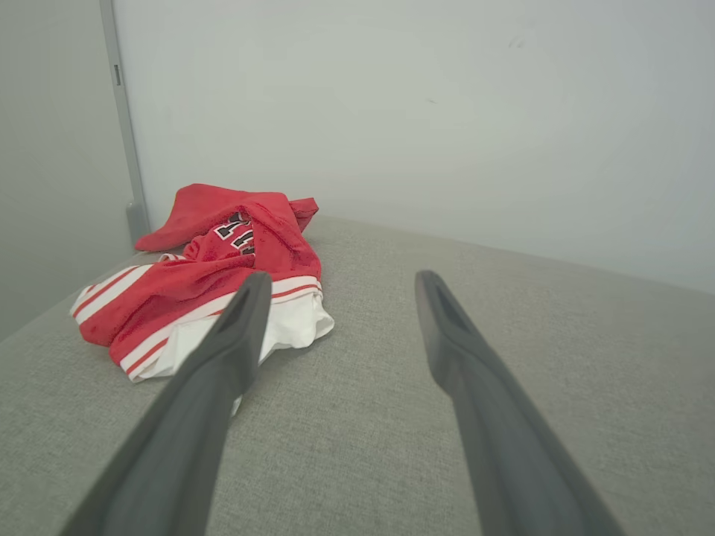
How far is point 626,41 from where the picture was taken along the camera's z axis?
19.02 inches

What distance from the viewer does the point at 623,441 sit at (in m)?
0.24

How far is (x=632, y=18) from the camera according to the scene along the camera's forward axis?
470mm

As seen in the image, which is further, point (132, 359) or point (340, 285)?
point (340, 285)

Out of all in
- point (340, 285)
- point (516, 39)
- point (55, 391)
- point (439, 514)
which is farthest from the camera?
point (516, 39)

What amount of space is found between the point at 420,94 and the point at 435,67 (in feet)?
0.15

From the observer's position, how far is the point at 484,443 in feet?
0.21

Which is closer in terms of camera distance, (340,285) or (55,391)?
(55,391)

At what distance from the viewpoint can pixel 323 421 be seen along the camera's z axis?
237mm

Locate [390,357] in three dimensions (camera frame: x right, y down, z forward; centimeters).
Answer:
(2.5, 7.0, 28.6)

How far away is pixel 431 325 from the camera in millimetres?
88

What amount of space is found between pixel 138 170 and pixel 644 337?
94.3 centimetres

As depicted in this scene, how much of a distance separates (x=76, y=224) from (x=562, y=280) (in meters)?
0.83

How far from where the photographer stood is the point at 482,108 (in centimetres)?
57.0

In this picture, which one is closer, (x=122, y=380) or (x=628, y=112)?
(x=122, y=380)

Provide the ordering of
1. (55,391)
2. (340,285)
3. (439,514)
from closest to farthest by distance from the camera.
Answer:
1. (439,514)
2. (55,391)
3. (340,285)

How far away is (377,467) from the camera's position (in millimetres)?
216

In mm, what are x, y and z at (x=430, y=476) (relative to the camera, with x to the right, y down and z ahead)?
(42, 122, 214)

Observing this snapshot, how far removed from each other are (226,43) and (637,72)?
2.146 feet

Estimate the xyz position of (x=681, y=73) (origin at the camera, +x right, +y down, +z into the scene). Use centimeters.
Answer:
(45.5, -27.4, 48.3)

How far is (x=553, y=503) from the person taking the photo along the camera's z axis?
0.05 metres

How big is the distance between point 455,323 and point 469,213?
1.994 ft
